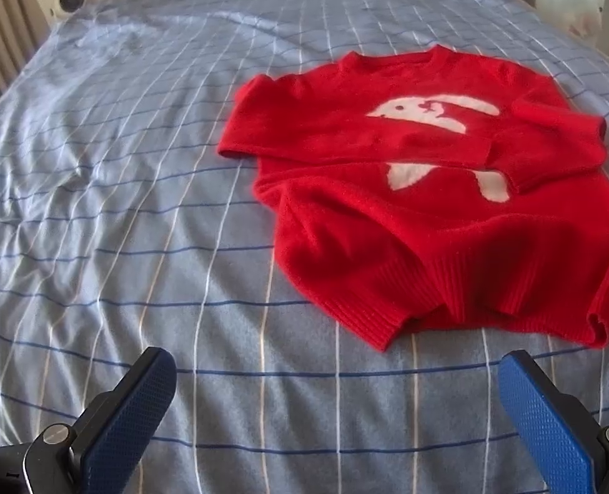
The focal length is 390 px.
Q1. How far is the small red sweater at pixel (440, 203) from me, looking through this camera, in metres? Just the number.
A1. 0.291

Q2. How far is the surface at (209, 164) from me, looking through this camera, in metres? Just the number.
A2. 0.381

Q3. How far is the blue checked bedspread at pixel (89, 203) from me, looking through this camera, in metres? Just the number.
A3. 0.374

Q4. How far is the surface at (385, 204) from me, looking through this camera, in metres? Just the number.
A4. 0.242

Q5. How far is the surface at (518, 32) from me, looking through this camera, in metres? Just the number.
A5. 0.568

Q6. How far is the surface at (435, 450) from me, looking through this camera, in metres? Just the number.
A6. 0.209

